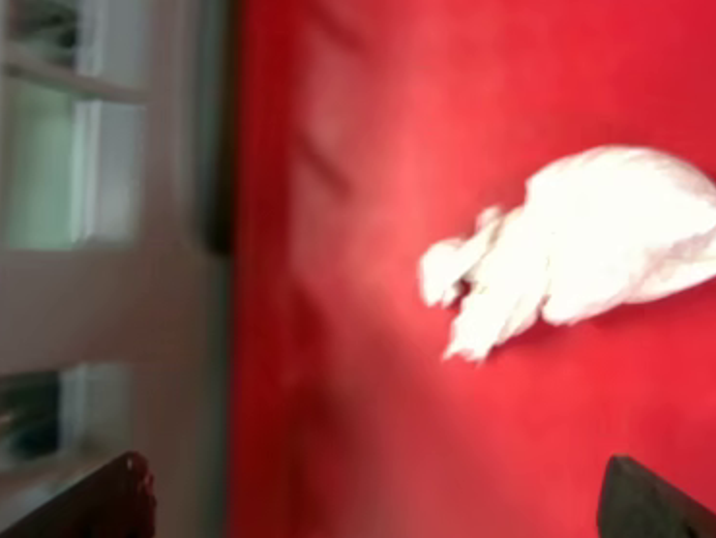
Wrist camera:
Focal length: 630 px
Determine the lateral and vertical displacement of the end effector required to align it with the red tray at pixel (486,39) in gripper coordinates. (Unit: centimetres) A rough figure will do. It's 3 centimetres right and 5 centimetres up in the gripper's frame.
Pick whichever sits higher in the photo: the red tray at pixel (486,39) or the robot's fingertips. In the photo, the red tray at pixel (486,39) appears higher than the robot's fingertips.
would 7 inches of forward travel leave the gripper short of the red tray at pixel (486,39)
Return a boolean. False
